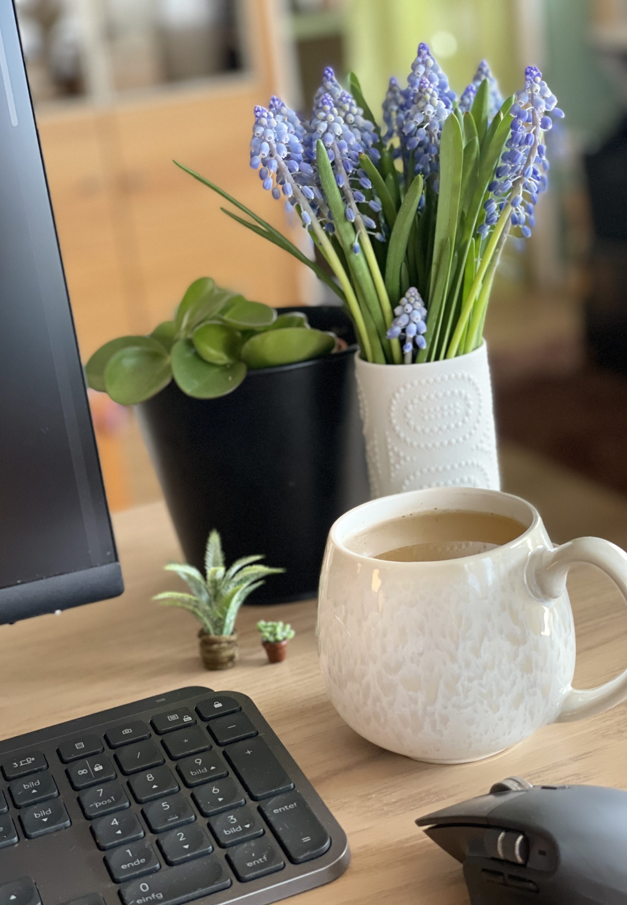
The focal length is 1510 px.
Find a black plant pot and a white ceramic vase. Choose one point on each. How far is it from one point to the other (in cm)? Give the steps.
Black plant pot: at (265, 463), depth ≈ 75.5 cm
White ceramic vase: at (429, 424), depth ≈ 72.4 cm
Offset in the image plane ≈ 8.2 cm
Depth offset = 75.5 - 72.4 = 3.1 cm
Total distance = sqrt(offset in the image plane^2 + depth offset^2) = sqrt(8.2^2 + 3.1^2) = 8.8 cm
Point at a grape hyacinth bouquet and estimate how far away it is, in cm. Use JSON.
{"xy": [407, 198], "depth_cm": 67.0}
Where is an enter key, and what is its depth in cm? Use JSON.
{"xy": [296, 826], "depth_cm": 58.3}
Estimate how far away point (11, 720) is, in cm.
69.1
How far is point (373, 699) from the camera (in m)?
0.611
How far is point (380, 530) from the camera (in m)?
0.656
